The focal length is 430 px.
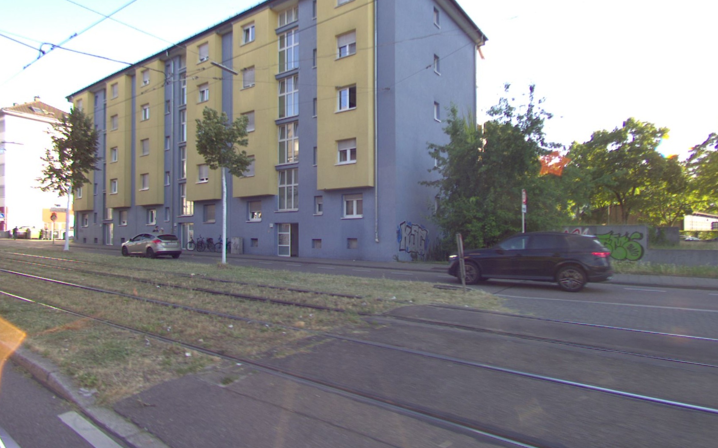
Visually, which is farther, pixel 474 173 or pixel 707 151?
pixel 707 151

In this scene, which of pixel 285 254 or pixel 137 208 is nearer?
pixel 285 254

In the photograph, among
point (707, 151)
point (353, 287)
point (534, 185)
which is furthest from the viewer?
point (707, 151)

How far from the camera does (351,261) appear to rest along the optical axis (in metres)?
21.9

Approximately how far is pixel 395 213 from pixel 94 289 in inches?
564

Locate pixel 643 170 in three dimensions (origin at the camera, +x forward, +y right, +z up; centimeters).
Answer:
(3837, 2448, 447)

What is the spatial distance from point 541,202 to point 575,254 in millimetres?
7534

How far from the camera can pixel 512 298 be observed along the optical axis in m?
10.3

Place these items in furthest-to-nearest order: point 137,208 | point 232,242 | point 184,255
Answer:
point 137,208
point 232,242
point 184,255

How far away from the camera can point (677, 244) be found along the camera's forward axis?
24899mm

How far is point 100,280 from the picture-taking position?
1096 cm

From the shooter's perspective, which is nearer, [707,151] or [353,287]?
[353,287]

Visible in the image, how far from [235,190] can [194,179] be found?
459 cm

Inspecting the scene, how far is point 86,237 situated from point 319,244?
29602 mm

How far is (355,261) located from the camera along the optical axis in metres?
21.8

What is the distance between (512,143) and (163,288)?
15648 millimetres

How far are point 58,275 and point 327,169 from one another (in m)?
13.7

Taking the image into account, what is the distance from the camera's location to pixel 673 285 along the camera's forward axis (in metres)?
14.0

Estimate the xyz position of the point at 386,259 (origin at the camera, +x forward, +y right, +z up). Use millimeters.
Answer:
(21459, 1352, -1727)

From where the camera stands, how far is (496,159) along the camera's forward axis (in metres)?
19.0

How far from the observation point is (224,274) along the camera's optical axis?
1336 cm

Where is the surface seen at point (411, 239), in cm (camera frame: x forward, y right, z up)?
(2253, 273, -78)

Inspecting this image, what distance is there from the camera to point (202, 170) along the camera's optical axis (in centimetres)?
2950
